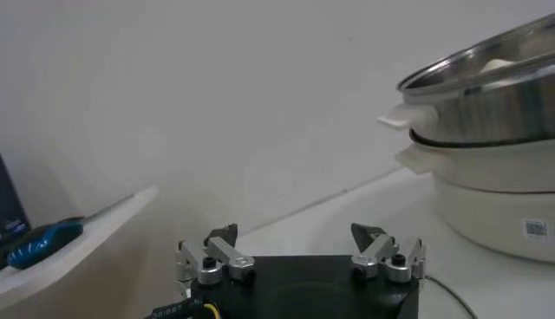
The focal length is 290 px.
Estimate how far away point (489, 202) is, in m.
0.303
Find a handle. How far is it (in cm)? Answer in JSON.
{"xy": [408, 116], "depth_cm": 32.5}
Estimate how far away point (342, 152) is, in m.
0.674
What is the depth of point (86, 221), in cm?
54.8
